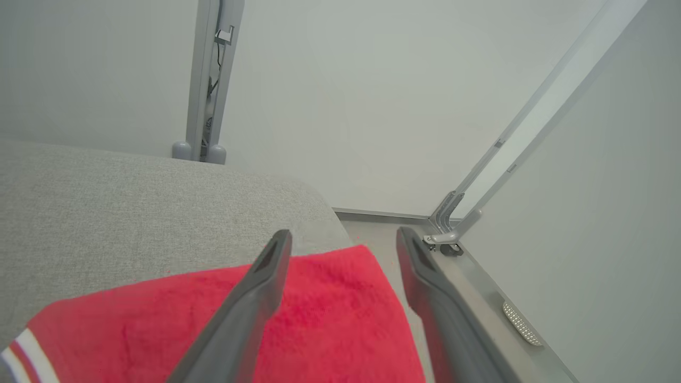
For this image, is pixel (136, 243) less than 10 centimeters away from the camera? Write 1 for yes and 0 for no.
0
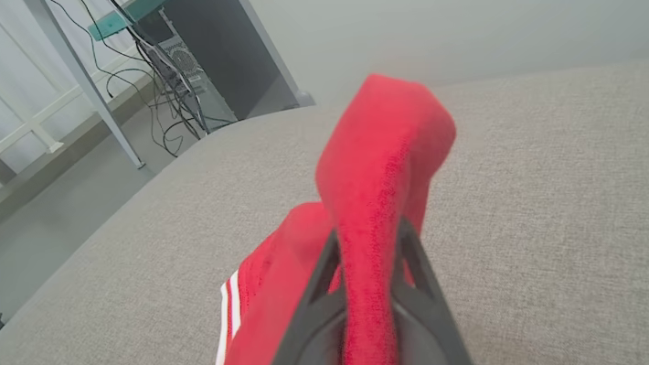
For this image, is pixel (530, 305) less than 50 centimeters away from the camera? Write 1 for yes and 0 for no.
1
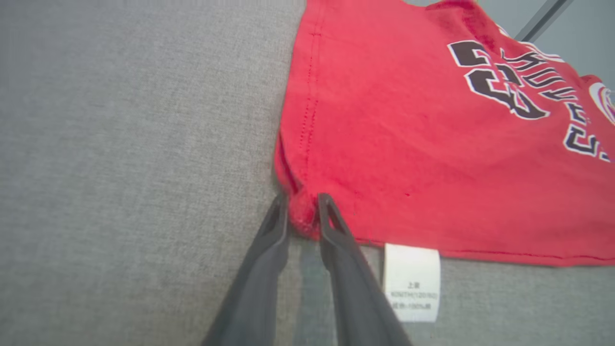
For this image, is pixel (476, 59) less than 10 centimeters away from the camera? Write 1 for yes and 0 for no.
0
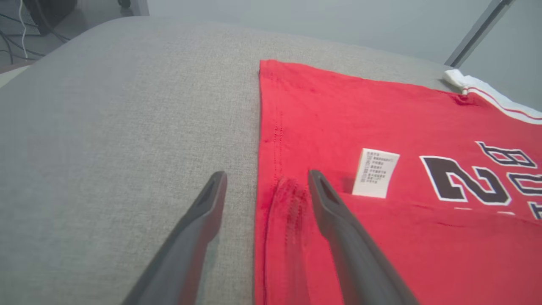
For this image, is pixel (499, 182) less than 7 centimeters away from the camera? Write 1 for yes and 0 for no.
0
